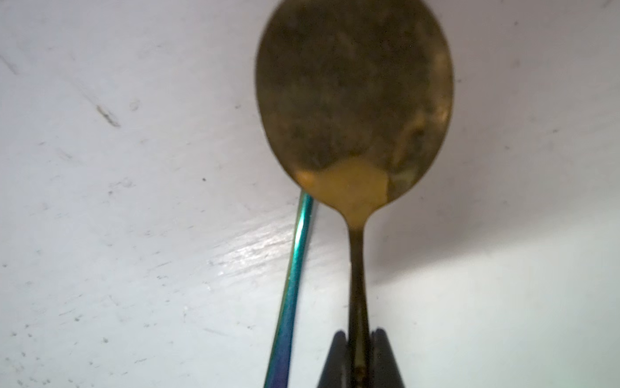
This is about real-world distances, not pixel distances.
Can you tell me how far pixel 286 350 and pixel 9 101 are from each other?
0.407ft

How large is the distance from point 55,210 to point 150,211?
0.113 ft

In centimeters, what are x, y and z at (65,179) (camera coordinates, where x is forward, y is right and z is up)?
(11.4, -8.1, 0.5)

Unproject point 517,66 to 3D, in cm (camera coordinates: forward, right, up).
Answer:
(7.5, 5.9, 3.4)

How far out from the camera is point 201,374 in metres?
0.145

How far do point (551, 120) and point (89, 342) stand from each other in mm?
195

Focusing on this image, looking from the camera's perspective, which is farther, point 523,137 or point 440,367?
point 440,367

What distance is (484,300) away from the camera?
10.6 cm

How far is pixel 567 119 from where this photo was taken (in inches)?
3.05

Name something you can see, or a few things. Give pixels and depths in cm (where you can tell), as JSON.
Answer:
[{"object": "rainbow-coloured spoon", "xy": [294, 289], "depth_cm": 11.7}, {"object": "gold spoon", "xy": [353, 82]}]

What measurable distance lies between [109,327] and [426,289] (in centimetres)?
13.2

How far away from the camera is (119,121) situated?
102 mm

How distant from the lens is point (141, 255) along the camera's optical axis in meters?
0.122

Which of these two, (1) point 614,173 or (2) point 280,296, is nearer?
(1) point 614,173

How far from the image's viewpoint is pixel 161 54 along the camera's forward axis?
9.1cm

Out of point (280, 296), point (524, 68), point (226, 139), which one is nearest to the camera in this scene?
point (524, 68)

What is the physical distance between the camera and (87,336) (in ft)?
0.475

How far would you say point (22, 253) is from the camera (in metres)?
0.131
